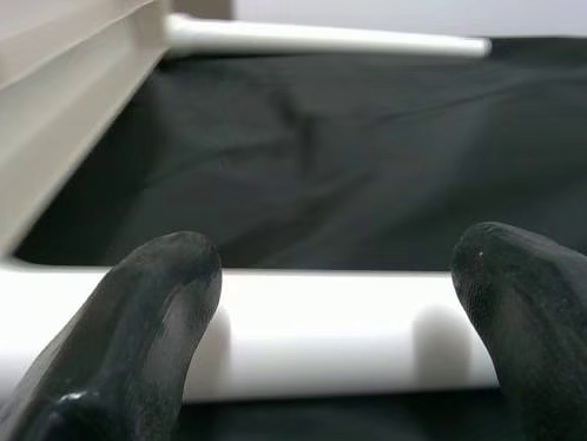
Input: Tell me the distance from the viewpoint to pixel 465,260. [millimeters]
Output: About 100 millimetres
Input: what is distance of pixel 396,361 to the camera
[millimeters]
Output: About 127 millimetres
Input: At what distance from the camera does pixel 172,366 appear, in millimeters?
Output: About 74 millimetres
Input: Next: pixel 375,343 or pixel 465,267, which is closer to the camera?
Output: Pixel 465,267
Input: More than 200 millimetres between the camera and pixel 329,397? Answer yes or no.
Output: No
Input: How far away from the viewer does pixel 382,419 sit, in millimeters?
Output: About 123 millimetres
